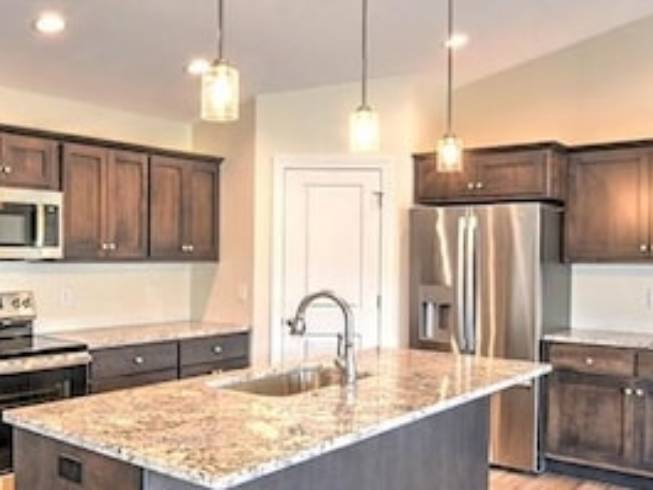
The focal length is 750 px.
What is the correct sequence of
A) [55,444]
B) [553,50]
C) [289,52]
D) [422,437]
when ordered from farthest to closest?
[553,50] > [289,52] > [422,437] > [55,444]

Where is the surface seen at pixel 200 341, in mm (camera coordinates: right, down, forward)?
(-873, 660, 5004)

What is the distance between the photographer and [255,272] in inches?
215

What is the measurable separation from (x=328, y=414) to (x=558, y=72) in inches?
159

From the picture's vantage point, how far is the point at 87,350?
406 cm

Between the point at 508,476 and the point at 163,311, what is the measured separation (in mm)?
2626

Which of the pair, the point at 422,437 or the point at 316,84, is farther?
the point at 316,84

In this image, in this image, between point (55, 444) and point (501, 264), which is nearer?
point (55, 444)

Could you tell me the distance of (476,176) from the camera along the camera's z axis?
540 cm

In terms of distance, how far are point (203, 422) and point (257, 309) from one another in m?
3.26

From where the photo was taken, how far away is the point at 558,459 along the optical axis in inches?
201

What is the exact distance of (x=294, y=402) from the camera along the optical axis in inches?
101

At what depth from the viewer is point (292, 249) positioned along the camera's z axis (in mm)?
5483

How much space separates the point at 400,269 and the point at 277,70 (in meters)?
1.66

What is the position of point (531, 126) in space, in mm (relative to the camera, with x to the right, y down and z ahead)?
(1396, -833, 5736)

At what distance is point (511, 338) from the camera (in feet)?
16.8

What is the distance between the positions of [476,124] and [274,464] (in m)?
4.41

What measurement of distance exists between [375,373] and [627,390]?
7.55 feet

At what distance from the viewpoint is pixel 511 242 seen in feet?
16.9

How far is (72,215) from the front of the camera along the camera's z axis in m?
4.44

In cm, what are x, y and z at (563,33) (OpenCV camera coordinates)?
(149, -138, 534)

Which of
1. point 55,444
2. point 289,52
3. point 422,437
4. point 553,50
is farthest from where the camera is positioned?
point 553,50
